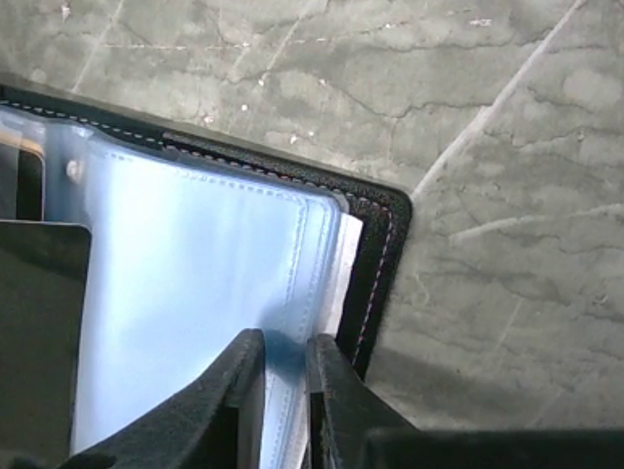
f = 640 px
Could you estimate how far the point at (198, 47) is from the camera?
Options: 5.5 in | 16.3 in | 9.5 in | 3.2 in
5.5 in
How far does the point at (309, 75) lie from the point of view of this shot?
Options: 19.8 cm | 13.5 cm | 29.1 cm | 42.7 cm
13.5 cm
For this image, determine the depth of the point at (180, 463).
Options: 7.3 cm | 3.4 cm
7.3 cm
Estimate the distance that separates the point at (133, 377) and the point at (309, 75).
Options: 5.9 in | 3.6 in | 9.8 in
3.6 in
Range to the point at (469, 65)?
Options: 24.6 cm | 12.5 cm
12.5 cm
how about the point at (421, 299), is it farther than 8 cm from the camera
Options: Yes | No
Yes
